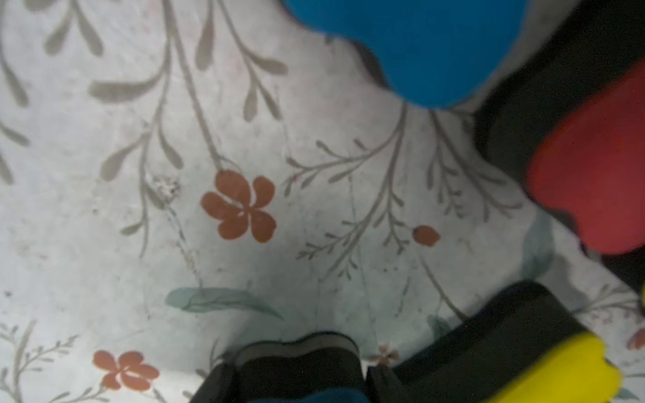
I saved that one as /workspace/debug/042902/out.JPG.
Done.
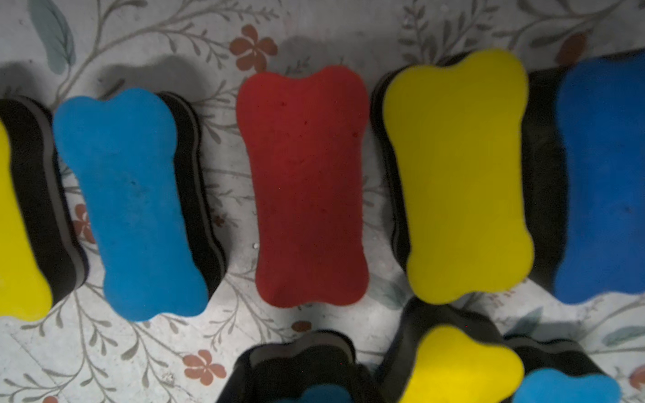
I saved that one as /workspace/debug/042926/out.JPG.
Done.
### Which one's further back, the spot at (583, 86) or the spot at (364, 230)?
The spot at (364, 230)

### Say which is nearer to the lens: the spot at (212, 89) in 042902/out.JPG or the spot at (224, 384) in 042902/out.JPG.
The spot at (212, 89) in 042902/out.JPG

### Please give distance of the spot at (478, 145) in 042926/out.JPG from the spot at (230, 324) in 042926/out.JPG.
4.4 inches

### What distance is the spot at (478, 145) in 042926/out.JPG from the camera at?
3.6 inches

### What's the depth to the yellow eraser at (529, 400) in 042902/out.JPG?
3.5 inches

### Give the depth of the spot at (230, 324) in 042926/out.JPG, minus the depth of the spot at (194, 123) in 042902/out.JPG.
2.5 inches

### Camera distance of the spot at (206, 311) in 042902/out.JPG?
3.3 inches

